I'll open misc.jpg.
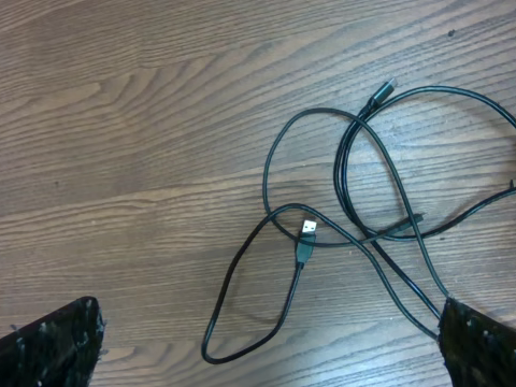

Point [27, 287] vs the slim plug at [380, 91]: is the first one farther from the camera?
Yep.
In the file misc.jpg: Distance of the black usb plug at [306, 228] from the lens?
327 mm.
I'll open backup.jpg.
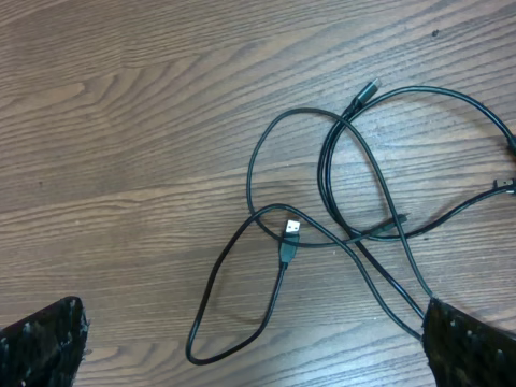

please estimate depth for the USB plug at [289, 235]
331 mm.
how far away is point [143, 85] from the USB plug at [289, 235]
212 mm.
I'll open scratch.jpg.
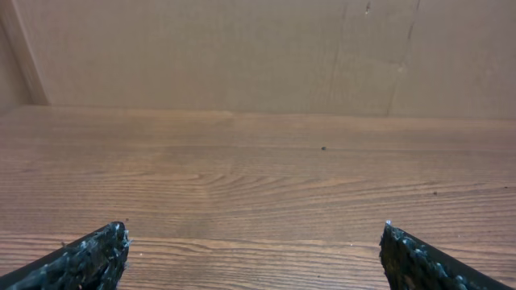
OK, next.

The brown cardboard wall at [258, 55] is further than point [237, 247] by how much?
276 mm.
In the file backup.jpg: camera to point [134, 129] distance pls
359 mm.
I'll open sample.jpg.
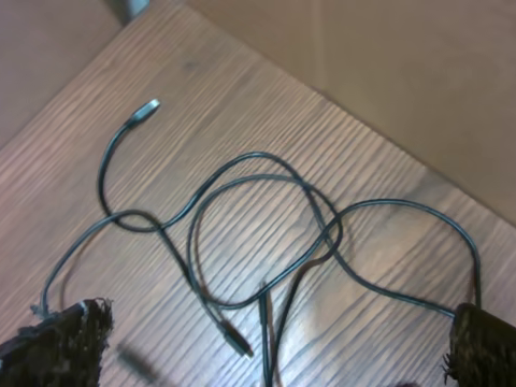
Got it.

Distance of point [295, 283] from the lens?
313 mm.
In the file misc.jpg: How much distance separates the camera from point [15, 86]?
396 mm.
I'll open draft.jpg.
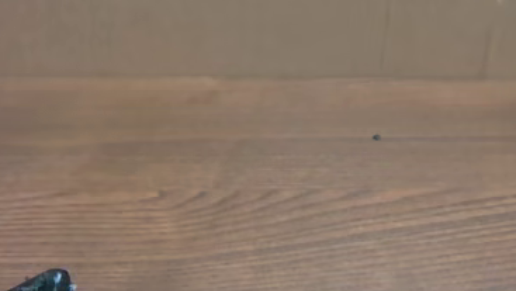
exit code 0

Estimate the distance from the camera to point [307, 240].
350 mm.
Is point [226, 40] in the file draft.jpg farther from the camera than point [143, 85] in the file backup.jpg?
Yep.
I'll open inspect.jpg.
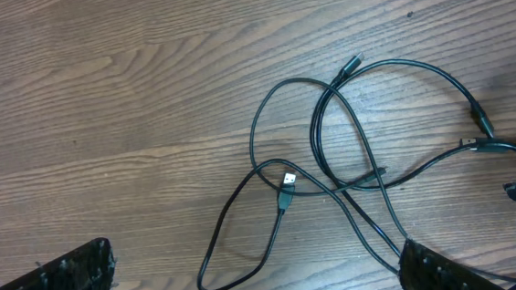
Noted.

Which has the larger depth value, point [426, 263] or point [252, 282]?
Point [252, 282].
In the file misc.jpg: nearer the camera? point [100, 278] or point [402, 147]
Point [402, 147].
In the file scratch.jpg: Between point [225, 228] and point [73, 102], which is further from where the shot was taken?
Point [73, 102].
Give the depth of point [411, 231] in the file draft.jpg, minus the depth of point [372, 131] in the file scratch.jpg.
-191 mm.
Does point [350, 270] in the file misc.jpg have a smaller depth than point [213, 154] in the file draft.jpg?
Yep.
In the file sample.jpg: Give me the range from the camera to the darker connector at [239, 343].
310 mm.
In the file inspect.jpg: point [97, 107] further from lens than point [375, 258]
Yep.
